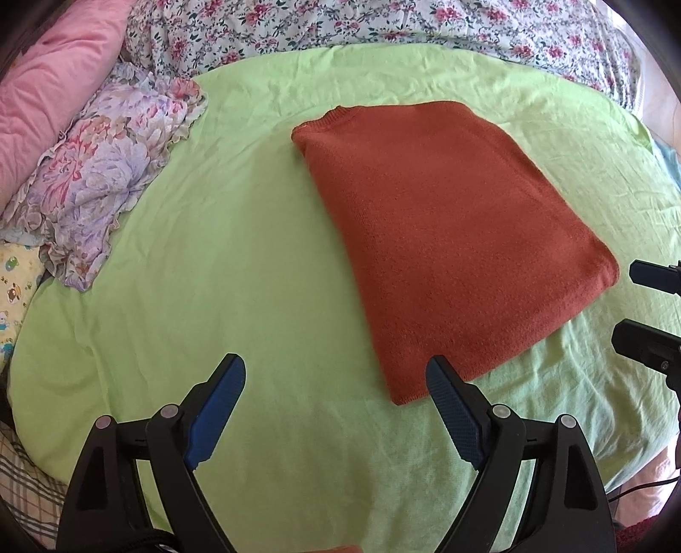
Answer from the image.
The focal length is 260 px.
Operator: Which is nearer to us in this shot, the surface at [539, 206] or the surface at [232, 97]?
Robot: I'd say the surface at [539, 206].
Operator: From where this photo was taken, how far away is the surface at [460, 192]?
Robot: Looks like 19.0 cm.
Operator: Could you check which is nearer to the camera, the surface at [384, 485] or the surface at [322, 230]?
Robot: That would be the surface at [384, 485].
Operator: is the surface at [467, 410] further away than 20 cm from cam
(yes/no)
Robot: No
Operator: Tell me how far into the scene the surface at [358, 318] sits, measured from the camera.
Robot: Estimated at 19.1 cm.
Operator: The surface at [384, 485] from the surface at [322, 230], distance?
Robot: I'd say 21.1 cm.
Operator: Tell me how far it is between the surface at [232, 97] and the surface at [358, 318].
Robot: 45.3 cm
